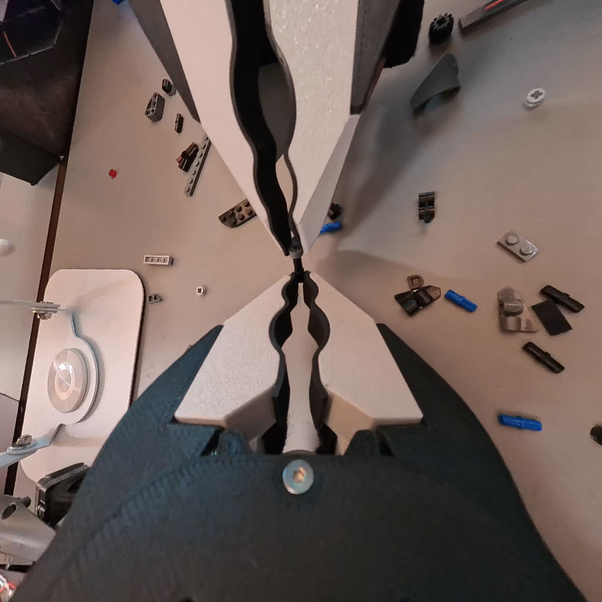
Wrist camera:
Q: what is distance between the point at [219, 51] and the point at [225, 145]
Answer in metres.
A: 0.027 m or so.
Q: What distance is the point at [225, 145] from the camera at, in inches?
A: Looks like 4.0 in.
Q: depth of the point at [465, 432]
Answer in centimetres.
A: It's roughly 6.0 cm from the lens.
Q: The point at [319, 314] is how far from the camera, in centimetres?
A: Approximately 10.0 cm.
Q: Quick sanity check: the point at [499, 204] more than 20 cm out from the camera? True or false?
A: false
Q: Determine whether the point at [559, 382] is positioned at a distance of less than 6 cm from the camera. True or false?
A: false
